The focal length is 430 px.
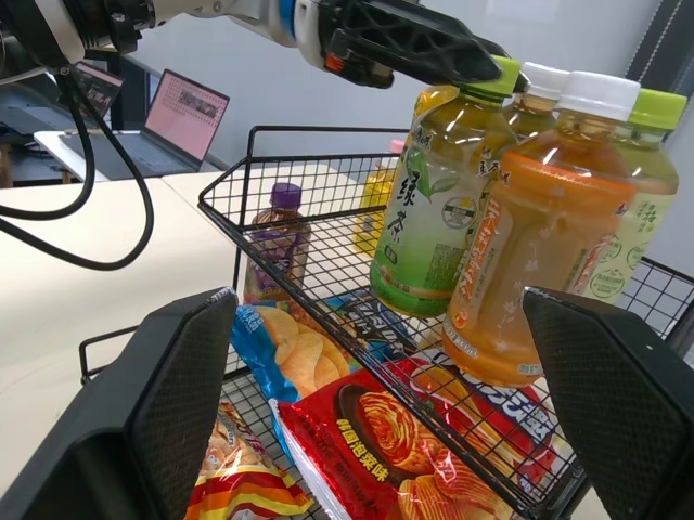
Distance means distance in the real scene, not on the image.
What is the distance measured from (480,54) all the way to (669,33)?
621 mm

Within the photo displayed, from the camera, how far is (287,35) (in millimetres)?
249

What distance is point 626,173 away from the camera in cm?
17.9

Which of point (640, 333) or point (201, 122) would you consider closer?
point (640, 333)

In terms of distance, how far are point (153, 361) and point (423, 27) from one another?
7.25 inches

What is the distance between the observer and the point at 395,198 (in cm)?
24.9

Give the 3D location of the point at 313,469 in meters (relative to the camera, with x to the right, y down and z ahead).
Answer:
(-0.023, 0.129, 0.262)

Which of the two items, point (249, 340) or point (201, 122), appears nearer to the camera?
point (249, 340)

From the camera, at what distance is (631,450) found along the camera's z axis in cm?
6.5

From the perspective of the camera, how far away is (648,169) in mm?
209

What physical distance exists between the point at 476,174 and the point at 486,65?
0.168 ft

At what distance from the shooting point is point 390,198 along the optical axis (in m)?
0.256

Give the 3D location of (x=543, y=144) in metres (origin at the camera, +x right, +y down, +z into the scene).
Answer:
(0.084, -0.052, 0.183)

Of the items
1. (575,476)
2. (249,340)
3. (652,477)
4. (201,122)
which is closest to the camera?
(652,477)

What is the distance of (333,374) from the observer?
31.2 centimetres

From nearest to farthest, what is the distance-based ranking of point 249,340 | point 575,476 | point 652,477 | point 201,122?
point 652,477 → point 575,476 → point 249,340 → point 201,122

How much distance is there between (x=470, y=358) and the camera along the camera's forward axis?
22.3 centimetres

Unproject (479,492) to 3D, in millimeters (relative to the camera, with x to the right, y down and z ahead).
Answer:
(77, 135, 248)

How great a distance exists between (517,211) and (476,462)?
105 millimetres

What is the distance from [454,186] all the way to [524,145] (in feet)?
0.131

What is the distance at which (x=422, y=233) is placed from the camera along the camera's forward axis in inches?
9.24
